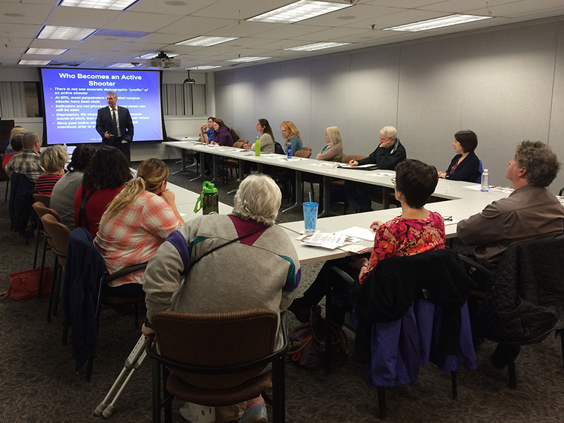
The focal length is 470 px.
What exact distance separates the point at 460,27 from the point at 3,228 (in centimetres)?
663

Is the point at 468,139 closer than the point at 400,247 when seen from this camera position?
No

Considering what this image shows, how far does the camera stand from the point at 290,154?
7.34 metres

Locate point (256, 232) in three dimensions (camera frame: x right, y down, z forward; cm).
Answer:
(-9, 8, 176)

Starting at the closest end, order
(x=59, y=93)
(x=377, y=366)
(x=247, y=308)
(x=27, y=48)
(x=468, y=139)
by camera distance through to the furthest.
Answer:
(x=247, y=308) → (x=377, y=366) → (x=468, y=139) → (x=27, y=48) → (x=59, y=93)

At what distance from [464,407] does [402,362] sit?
0.47 m

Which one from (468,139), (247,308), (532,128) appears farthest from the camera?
(532,128)

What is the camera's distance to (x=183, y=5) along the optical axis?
4852 millimetres

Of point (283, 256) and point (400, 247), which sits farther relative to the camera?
point (400, 247)

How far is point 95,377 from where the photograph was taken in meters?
2.58

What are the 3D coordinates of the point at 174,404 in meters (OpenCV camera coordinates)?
(-0.53, 0.96, 2.33)

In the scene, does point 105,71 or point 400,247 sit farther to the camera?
point 105,71

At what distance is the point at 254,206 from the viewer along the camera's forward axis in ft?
5.86

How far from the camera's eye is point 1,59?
9.68 meters

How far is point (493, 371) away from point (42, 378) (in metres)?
2.50

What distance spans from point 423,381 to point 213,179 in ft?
25.0

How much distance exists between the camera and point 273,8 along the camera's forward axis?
16.7ft

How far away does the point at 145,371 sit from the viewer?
8.66 feet

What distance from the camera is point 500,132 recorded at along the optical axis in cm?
666

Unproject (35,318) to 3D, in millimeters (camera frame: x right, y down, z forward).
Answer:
(-1753, 760, 3342)

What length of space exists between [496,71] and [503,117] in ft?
2.15

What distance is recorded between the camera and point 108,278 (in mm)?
2494

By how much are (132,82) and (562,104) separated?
10.0 meters
